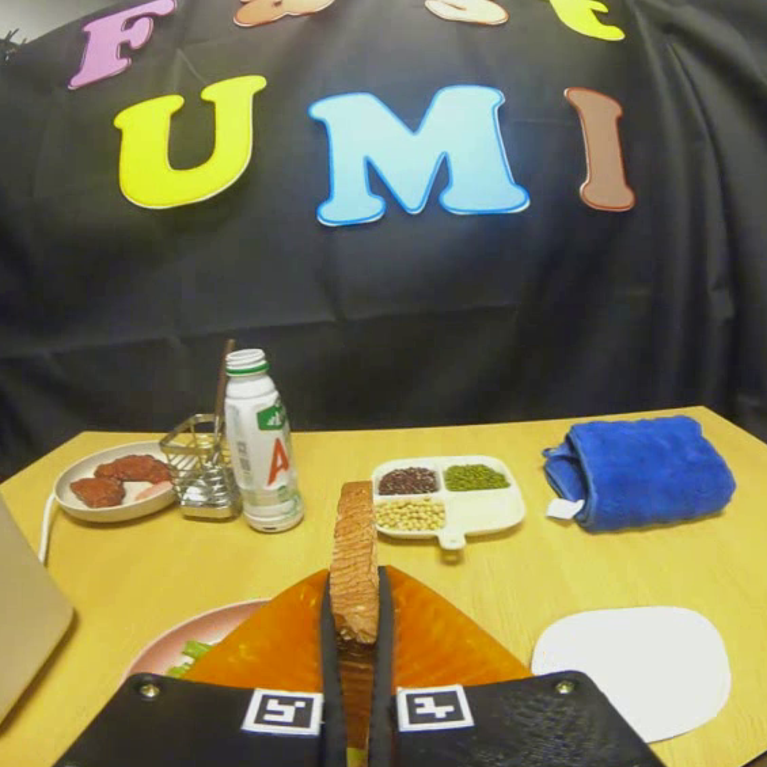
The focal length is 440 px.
Would the test x > width / 2 evaluate to true for the white tray @ (633, 668)? Answer: yes
Sweeping your eyes across from the left edge, would the white bottle @ (262, 441) be seen after or before the midpoint? Answer: before
If this image were displayed mirrored, would the part of the folded blue towel @ (640, 471) show up on the left or right half? Answer: left
Would the folded blue towel @ (640, 471) appear on the right or left if this photo were shown mirrored? Answer: left
Which side border of the image, right or left, has more space between it and the pink plate @ (194, 629)? Answer: right
